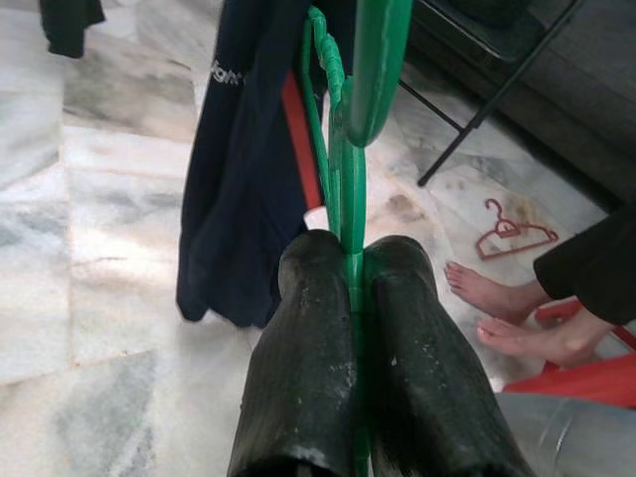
| depth diff the surface at (x=438, y=215) - the green bar near (x=351, y=214) (inches) | 41.2 |
| point-to-point distance the surface at (x=503, y=352)–the green bar near (x=351, y=214) (inches) | 36.1 |
| the surface at (x=503, y=352) z distance from camera (inches) | 34.3 |
| 3D dist the surface at (x=513, y=253) to the surface at (x=500, y=53) (inches) | 22.6 |
| which nearer the surface at (x=500, y=53) vs the surface at (x=513, y=253) | surface at (x=500, y=53) |
| lens-to-surface at (x=102, y=399) distance (inches) | 26.0 |
